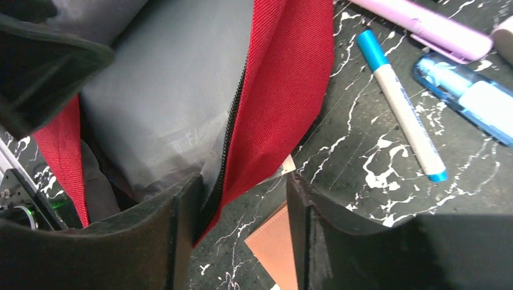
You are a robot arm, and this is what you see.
Input: To push the red fabric at (57, 138) off the nearer of the photo's left and right edges, which side of it do I poke, left or right? Answer in JSON.
Output: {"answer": "right"}
Input: Which edge of the blue marker at (417, 137), right or left as the camera sees it, should a person grab to hold it at the end nearest the gripper? Answer in JSON.
Output: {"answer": "left"}
Input: If the camera swivels sideways, in which direction, left or right, does the red fabric at (57, 138) get centred before it is lost? Answer in JSON.
Output: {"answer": "left"}
